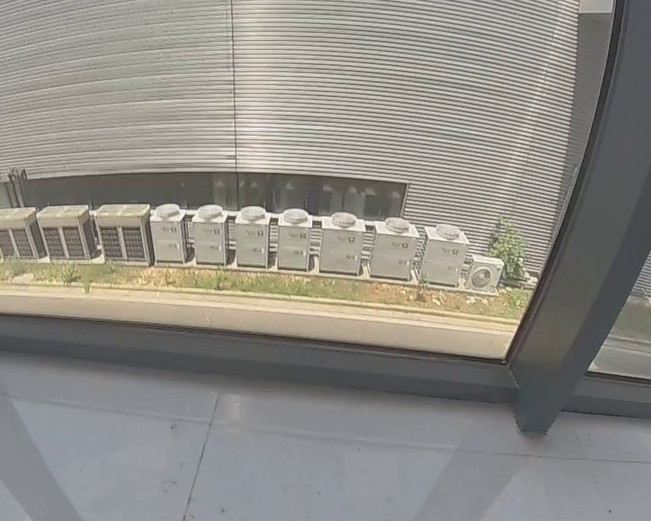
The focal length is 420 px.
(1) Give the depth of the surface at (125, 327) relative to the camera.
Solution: Depth: 78.4cm.
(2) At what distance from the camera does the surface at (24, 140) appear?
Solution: Its depth is about 79.2cm.
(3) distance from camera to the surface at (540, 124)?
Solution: The surface at (540, 124) sits about 75.3cm away.
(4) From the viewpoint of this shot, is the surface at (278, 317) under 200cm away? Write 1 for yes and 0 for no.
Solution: 1
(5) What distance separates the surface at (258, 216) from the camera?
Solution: The camera is 87.1cm from the surface at (258, 216).
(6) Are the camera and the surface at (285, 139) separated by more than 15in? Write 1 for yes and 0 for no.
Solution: 1
